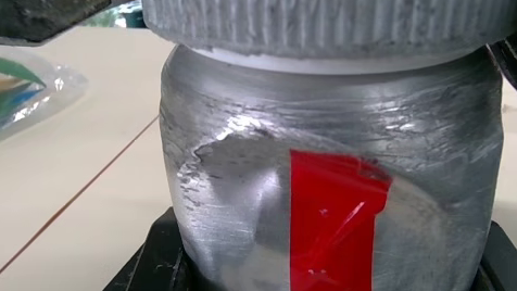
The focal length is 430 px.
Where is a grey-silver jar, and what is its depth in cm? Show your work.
Pixel: (339, 239)
Opposite edges: (169, 183), (494, 183)
Size in pixels = 494 - 169 = 325 px
Actual size ≈ 4.7 cm
Distance = focal length × actual size / size in pixels = 430 × 4.7 / 325 = 6.2 cm
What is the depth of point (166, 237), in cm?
7.4
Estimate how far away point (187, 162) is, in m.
0.061
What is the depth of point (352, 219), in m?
0.056
